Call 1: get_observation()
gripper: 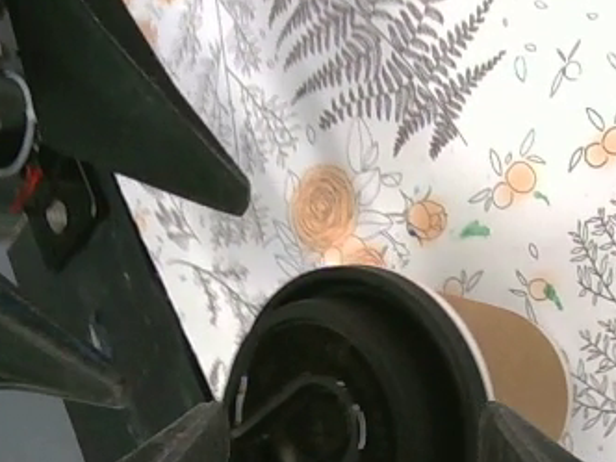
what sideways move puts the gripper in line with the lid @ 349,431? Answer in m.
left by 0.001
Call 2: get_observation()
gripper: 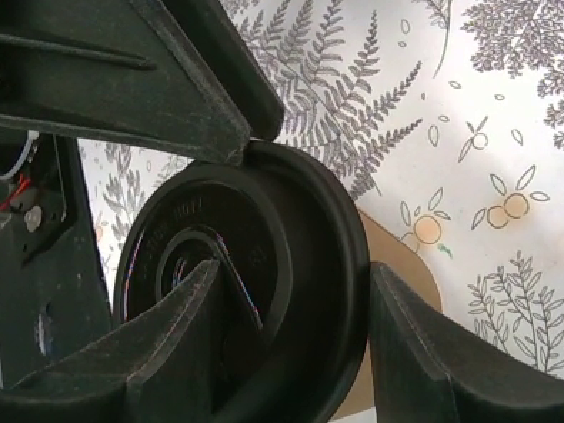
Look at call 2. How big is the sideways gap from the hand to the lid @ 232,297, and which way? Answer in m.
left by 0.013
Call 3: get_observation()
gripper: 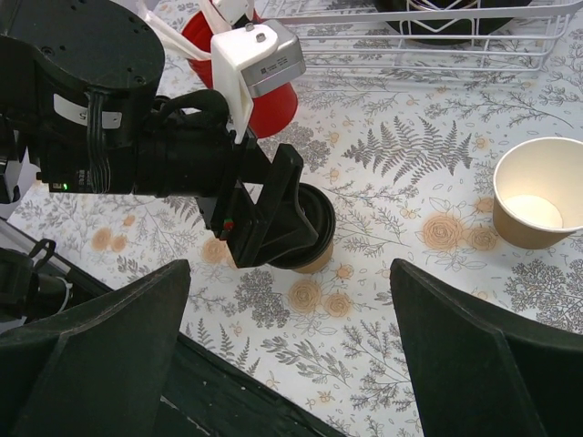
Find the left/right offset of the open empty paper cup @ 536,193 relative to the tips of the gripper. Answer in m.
right by 0.254
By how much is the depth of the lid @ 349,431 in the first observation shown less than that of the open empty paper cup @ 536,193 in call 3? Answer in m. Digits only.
0.180
